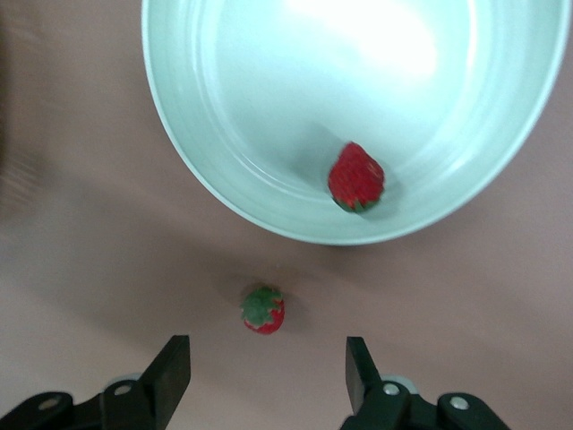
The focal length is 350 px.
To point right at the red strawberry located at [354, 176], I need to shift 2 in right and 3 in up.
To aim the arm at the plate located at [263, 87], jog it 0 in left and 5 in up.
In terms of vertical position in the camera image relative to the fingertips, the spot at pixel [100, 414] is further down.
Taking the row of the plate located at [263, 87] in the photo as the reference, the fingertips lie below it.
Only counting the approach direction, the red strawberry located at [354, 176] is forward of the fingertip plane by 1 in.
